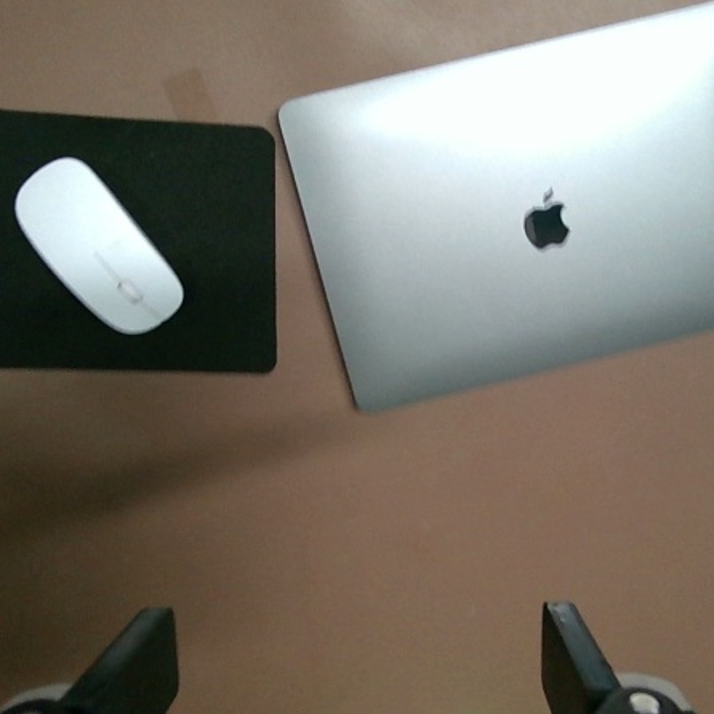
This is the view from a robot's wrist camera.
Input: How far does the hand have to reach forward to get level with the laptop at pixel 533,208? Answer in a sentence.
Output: For the fingertips to be even with the laptop at pixel 533,208, the arm must advance 0.258 metres.
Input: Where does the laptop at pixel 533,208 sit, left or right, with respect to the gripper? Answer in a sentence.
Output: The lateral correction needed for the laptop at pixel 533,208 is to the right.
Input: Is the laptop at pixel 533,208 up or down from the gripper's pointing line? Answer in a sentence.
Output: For pointing at the laptop at pixel 533,208, the required vertical shift in the gripper's own frame is up.
